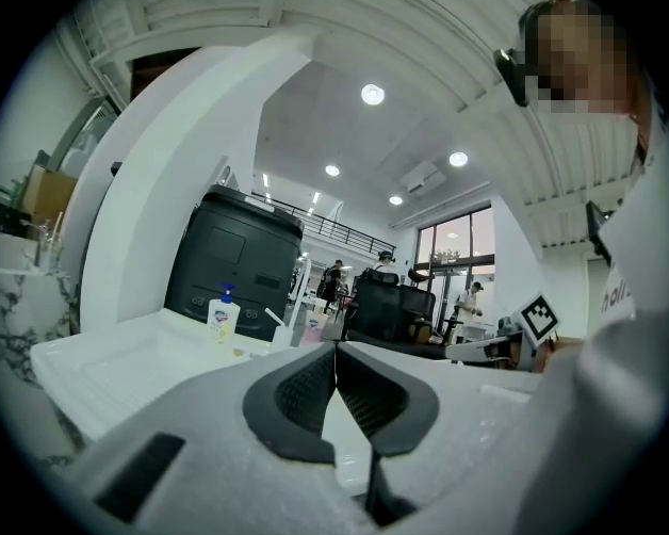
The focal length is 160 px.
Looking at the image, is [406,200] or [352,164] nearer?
[352,164]

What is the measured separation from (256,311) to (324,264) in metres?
5.667

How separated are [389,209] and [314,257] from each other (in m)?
4.112

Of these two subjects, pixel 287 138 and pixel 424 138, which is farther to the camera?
pixel 287 138

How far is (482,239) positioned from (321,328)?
5.738 metres

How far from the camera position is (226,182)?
1.716 meters

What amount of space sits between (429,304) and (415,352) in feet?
3.461

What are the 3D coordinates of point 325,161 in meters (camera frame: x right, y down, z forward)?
(-0.335, -3.890, 5.234)

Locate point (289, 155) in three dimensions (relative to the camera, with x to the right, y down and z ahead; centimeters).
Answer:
(-168.9, -417.3, 511.0)

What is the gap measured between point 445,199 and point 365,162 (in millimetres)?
3072

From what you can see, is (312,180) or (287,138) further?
(312,180)

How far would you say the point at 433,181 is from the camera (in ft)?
14.891

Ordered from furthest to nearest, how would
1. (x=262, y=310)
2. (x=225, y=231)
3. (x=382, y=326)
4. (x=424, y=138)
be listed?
(x=424, y=138) > (x=382, y=326) > (x=262, y=310) > (x=225, y=231)

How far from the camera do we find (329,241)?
633.9 centimetres

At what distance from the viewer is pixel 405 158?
4.273m

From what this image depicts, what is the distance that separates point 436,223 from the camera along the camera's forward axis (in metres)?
5.737

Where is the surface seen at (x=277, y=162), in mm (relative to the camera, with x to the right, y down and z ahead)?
(-2122, -3888, 5131)

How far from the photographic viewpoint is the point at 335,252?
6.427m

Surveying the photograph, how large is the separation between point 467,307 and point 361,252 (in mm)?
4465

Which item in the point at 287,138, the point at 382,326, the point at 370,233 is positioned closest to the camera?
the point at 382,326

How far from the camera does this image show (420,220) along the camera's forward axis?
19.966 feet

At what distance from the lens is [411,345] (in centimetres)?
99.4

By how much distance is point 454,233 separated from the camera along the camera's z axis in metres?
4.889
